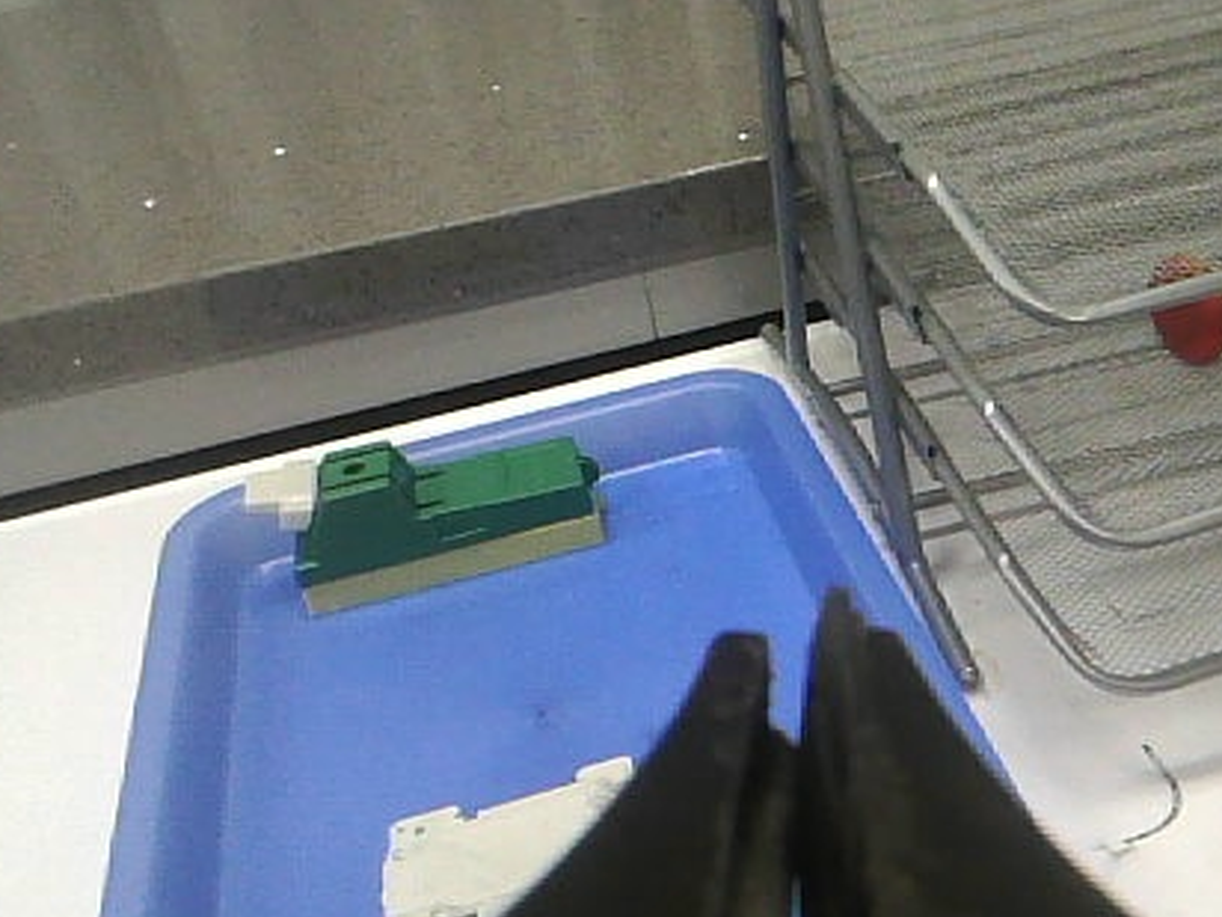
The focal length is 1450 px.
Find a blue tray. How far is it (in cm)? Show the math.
Position in the image: (292, 734)
Endpoints: (110, 874), (850, 503)
Size in the image = √((850 - 110)² + (874 - 503)²) = 828 px
Real size ≈ 27.3 cm
Depth = focal length × real size / size in the image = 1450 × 27.3 / 828 = 47.8 cm
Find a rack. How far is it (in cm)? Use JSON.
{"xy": [1084, 111], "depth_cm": 53.7}
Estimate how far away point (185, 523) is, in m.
0.599
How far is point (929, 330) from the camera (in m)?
0.463
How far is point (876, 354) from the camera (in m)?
0.514
